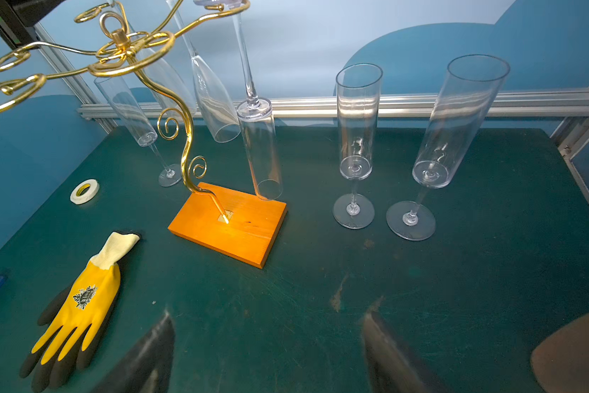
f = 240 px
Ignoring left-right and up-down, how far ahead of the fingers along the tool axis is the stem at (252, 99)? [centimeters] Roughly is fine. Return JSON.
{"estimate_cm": 24}
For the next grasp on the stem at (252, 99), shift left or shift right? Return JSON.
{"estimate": "left"}
